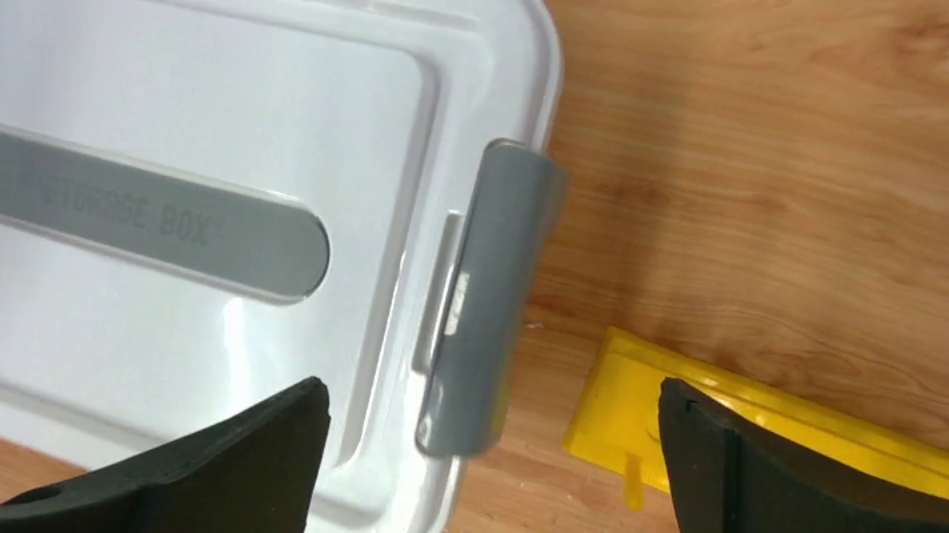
To bring the lid to the middle of the view, should the viewport pan left or right?
A. left
B. right
A. left

To slide the grey latch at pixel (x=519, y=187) until it touches the lid, which way, right or left, must the grey latch be pushed as seen in the image?
A. left
B. right
A. left

